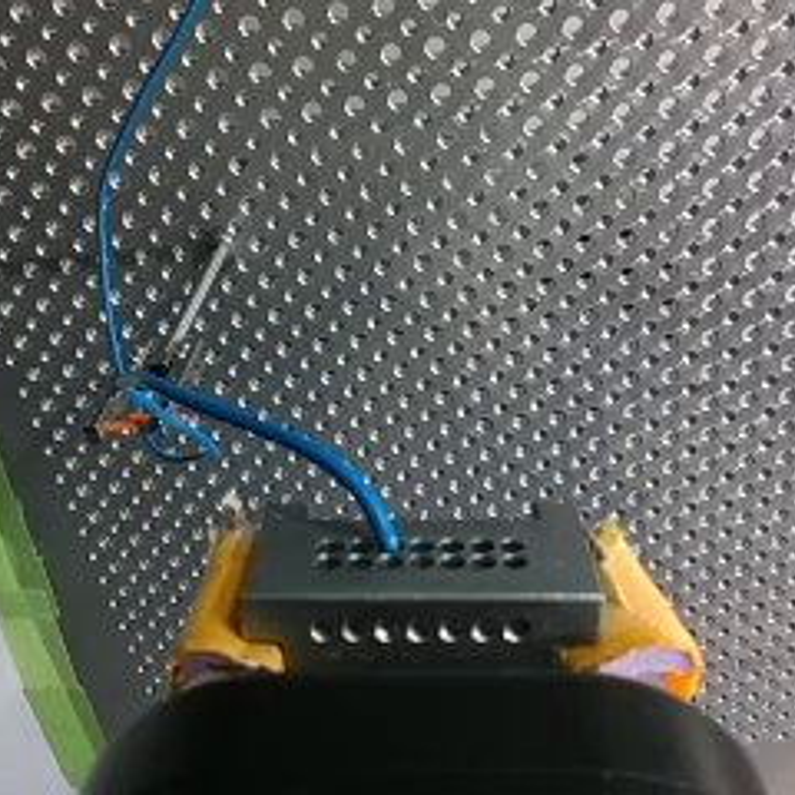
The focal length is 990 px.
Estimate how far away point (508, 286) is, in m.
0.506
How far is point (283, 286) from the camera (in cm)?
51.0
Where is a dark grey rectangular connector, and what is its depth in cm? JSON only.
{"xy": [485, 597], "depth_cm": 11.1}
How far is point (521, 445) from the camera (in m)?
0.555
